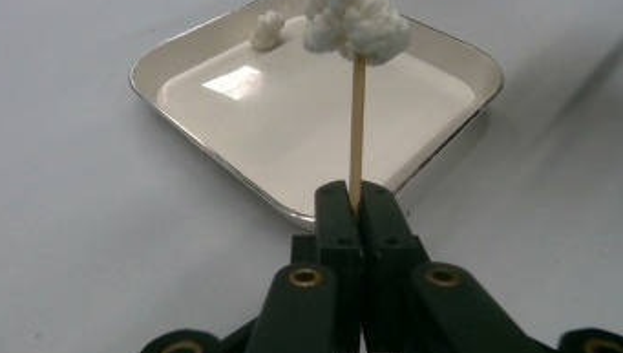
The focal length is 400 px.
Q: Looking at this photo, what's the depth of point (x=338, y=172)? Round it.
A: 18cm
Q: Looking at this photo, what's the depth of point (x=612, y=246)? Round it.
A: 16cm
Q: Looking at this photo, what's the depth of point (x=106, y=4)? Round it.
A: 28cm
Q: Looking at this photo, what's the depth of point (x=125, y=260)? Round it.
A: 15cm
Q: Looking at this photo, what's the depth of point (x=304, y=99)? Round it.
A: 21cm
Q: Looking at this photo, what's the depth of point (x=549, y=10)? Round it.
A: 29cm
